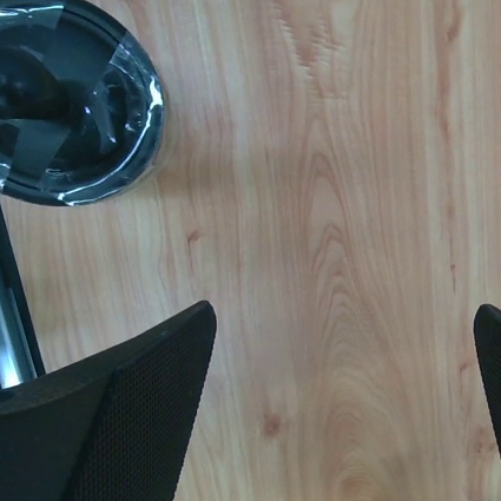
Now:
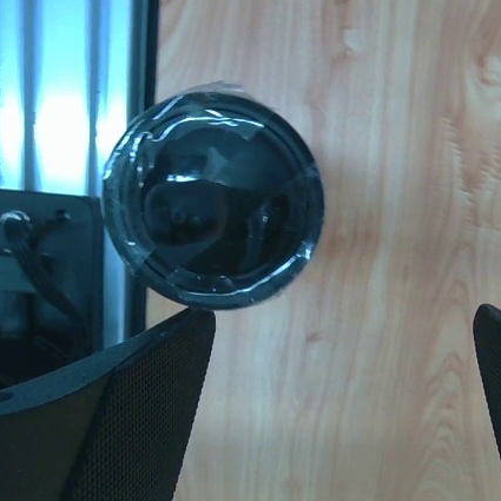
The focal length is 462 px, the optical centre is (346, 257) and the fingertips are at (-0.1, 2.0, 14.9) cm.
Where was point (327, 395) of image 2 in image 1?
[222, 287]
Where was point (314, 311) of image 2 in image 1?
[188, 210]
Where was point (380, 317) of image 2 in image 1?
[253, 204]
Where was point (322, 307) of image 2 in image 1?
[194, 204]
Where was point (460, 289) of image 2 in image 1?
[321, 161]
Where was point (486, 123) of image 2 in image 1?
out of view
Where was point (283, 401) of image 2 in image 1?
[180, 302]
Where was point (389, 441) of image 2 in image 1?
[292, 317]
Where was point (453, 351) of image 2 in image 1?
[329, 222]
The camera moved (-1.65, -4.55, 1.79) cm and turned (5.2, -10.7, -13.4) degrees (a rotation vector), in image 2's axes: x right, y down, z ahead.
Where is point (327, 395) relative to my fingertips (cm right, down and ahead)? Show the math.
Same point in image 1: (222, 287)
Lens distortion: small
Without the rotation = (222, 287) rotated by (-5.2, 10.7, 13.4) degrees = (302, 308)
Parallax in y = 308 − 395 = -87 px
Pixels from centre = 308 − 257 = 51 px
Depth = (focal length × move down − pixels from centre × move ahead) ÷ parallax = (462 × (-4.55) − 51 × 1.79) ÷ (-87) = (-2102.1 − 91.29) ÷ (-87) = -2193.39 ÷ (-87) = 25.2 cm
Right of the camera = (x − centre x) × depth ÷ focal length = (327 − 346) × 25.2 ÷ 462 = -1.0 cm
Down from the camera = (y − centre y) × depth ÷ focal length = (395 − 257) × 25.2 ÷ 462 = 7.5 cm
Offset = (right, down, depth) − fingertips = (-1.0, 7.5, 25.2) − (-0.1, 2.0, 14.9) = (-0.9, 5.5, 10.3) cm
If I closed now, would that point be between the fingertips? no
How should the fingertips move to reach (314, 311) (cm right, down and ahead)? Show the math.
Same point in image 1: (188, 210)
Lens distortion: small
Without the rotation = (188, 210) rotated by (-5.2, 10.7, 13.4) degrees = (289, 229)
Parallax in y = 229 − 311 = -82 px
Pixels from centre = 229 − 257 = -28 px
Depth = (focal length × move down − pixels from centre × move ahead) ÷ parallax = (462 × (-4.55) − (-28) × 1.79) ÷ (-82) = (-2102.1 − (-50.12)) ÷ (-82) = -2051.98 ÷ (-82) = 25.0 cm
Right of the camera = (x − centre x) × depth ÷ focal length = (314 − 346) × 25.0 ÷ 462 = -1.7 cm
Down from the camera = (y − centre y) × depth ÷ focal length = (311 − 257) × 25.0 ÷ 462 = 2.9 cm
Offset = (right, down, depth) − fingertips = (-1.7, 2.9, 25.0) − (-0.1, 2.0, 14.9) = (-1.6, 0.9, 10.1) cm
If I closed now, would that point be between the fingertips? no
